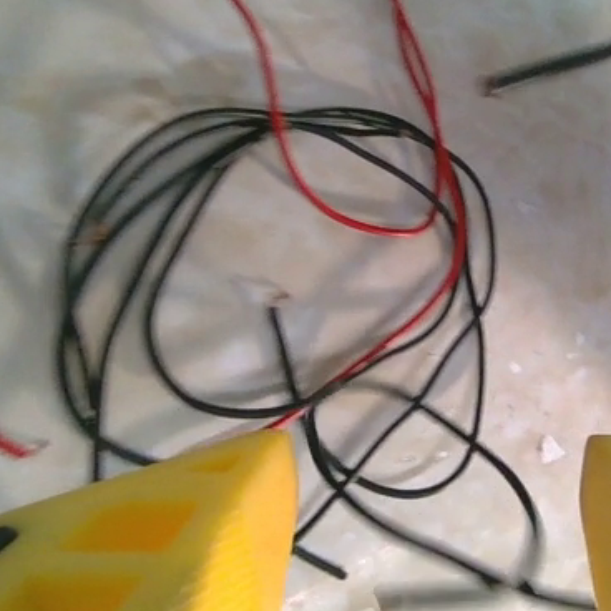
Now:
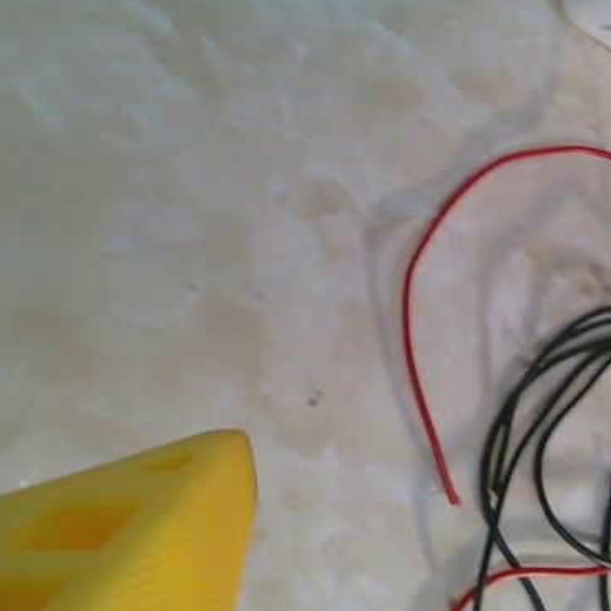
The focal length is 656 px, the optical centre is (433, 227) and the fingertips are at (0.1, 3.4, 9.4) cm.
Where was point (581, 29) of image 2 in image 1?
out of view
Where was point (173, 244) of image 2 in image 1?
out of view
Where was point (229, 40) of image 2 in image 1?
out of view
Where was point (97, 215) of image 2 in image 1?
out of view
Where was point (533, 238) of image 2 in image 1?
[21, 82]
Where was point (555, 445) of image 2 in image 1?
[168, 315]
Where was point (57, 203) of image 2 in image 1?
out of view
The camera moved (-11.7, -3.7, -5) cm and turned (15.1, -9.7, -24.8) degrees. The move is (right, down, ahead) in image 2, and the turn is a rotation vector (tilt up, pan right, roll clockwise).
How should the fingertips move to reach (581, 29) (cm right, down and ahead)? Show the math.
Same point in image 1: out of view, so can't triangulate
Estimated depth: about 30.7 cm
Right of the camera: about 7.0 cm
Down from the camera: about -9.4 cm
From the fingertips = (right, down, depth) - fingertips = (7.0, -9.4, 30.7) - (0.1, 3.4, 9.4) = (6.9, -12.8, 21.3) cm
Between the fingers? no
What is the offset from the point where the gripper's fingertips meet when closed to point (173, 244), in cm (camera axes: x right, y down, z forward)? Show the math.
Same point in image 1: out of view, so can't triangulate
Estimated depth: about 20.0 cm
Right of the camera = (x - centre x) * depth / focal length = (173 - 433) * 20.0 / 656 = -7.9 cm
Down from the camera = (y - centre y) * depth / focal length = (244 - 227) * 20.0 / 656 = 0.5 cm
From the fingertips = (right, down, depth) - fingertips = (-7.9, 0.5, 20.0) - (0.1, 3.4, 9.4) = (-8.0, -2.9, 10.6) cm
Between the fingers? no
